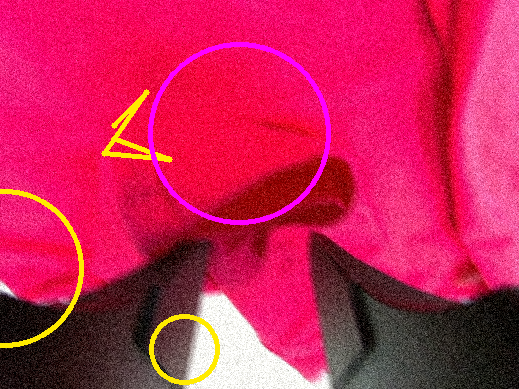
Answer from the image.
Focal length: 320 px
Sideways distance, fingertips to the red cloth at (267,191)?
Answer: Roughly 4 mm to the right.
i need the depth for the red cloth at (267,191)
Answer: Somewhere near 128 mm.
